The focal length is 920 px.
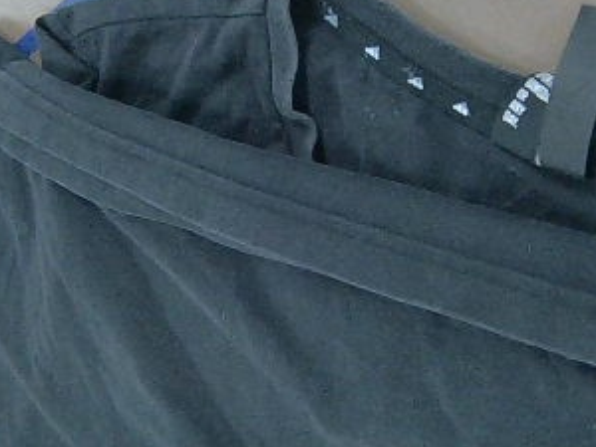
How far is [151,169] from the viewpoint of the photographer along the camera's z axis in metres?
0.387

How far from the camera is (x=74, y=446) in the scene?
49.9 centimetres

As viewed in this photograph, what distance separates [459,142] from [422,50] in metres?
0.035

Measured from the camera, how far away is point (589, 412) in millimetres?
323

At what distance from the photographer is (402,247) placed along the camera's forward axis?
33.1 centimetres

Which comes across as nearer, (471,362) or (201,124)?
(471,362)

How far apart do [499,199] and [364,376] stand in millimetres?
98

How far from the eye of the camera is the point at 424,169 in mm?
337

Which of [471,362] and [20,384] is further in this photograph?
[20,384]

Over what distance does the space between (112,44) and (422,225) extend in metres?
0.172

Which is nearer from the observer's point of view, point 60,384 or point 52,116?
point 52,116

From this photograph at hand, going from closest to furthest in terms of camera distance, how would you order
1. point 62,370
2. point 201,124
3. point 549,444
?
point 549,444
point 201,124
point 62,370

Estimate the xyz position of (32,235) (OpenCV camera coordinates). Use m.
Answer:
(-0.137, 0.006, 0.476)

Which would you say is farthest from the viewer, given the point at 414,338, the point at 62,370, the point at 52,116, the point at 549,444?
the point at 62,370

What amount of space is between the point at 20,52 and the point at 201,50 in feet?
0.378

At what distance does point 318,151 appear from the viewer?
14.25 inches

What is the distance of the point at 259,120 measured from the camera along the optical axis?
374mm

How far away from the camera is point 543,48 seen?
0.305 metres

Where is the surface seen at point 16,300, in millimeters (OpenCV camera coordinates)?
(-152, 42, 497)

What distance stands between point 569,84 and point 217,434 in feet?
0.764

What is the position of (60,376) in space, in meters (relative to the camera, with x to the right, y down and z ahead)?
(-0.127, 0.082, 0.491)

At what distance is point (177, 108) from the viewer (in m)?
0.397

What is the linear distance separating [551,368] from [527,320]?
0.030 meters
